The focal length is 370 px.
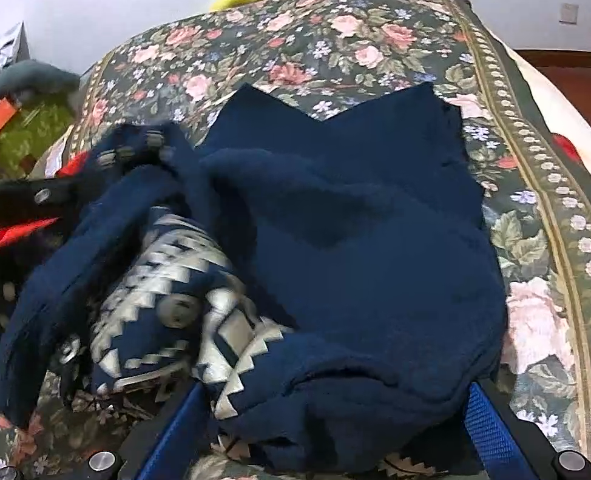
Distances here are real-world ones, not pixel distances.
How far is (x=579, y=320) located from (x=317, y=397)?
15.1 centimetres

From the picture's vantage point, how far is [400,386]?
10.7 centimetres

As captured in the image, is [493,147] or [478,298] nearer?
[478,298]

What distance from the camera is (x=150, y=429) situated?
0.081m

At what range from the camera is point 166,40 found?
62.0 centimetres

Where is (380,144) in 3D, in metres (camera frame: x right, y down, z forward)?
(0.050, -0.058, 0.215)

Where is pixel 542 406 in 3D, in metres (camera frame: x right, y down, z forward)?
(0.120, 0.079, 0.141)

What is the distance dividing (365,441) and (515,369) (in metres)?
0.103

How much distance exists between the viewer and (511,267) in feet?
0.643

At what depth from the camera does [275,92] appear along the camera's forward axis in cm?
35.5

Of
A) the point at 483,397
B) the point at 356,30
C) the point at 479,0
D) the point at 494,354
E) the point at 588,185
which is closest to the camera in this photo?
the point at 483,397

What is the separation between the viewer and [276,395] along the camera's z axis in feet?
0.356

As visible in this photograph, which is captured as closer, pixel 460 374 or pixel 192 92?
pixel 460 374

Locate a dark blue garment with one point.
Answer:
(357, 251)

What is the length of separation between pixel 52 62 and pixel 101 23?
36.3cm

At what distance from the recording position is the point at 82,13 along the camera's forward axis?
120.5 cm

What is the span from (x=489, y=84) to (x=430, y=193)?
276 millimetres

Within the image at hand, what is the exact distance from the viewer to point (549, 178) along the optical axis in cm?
23.0
